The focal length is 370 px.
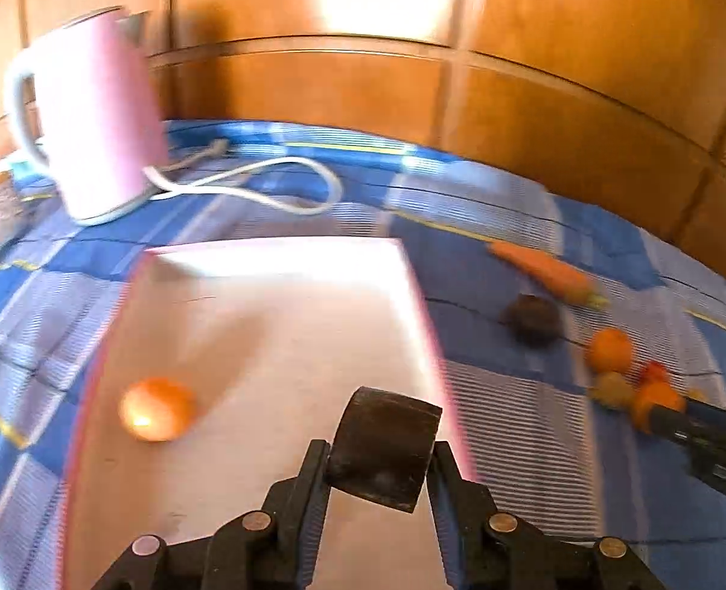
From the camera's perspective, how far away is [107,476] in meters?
0.143

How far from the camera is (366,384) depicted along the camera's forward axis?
0.206 metres

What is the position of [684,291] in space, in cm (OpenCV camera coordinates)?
(38.6, -2.4, 32.5)

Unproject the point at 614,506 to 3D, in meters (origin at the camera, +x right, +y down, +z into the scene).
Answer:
(0.148, 0.118, 0.153)

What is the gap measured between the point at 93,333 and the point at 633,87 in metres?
0.605

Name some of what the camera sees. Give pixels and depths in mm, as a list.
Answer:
- pink tray (285,295): 252 mm
- small round orange fruit (156,409): 151 mm
- dark cylinder (382,455): 94 mm

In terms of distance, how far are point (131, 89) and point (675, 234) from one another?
2.377ft

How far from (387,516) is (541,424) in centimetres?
11.1

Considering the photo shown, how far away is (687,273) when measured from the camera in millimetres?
348

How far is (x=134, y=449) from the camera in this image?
0.519 ft

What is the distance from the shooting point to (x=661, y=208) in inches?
15.61

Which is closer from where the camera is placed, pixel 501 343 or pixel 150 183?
pixel 501 343

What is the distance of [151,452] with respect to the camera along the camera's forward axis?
15.9 centimetres

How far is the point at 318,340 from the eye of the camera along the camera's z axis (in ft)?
0.740

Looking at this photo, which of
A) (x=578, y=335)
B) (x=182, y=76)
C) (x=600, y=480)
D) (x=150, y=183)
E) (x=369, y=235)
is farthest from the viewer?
(x=182, y=76)

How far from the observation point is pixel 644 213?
1.355 ft

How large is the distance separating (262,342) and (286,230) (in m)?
0.130
